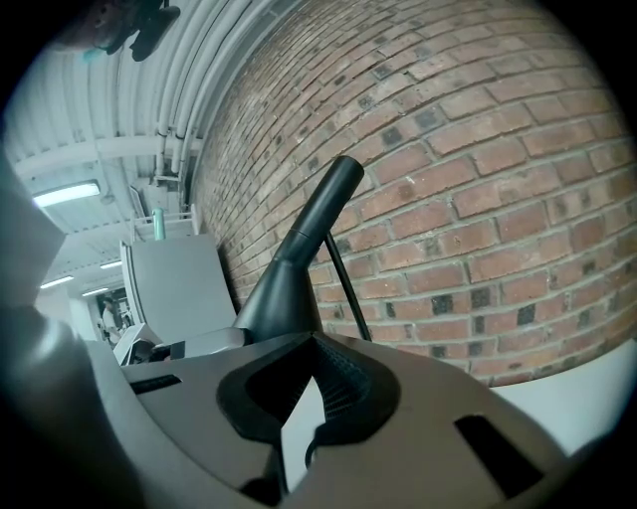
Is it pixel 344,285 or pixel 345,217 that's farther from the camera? pixel 345,217
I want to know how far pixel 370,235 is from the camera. roughly 31.1 cm
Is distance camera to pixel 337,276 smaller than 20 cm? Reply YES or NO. NO
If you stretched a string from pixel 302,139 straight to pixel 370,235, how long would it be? roughly 33.7 cm
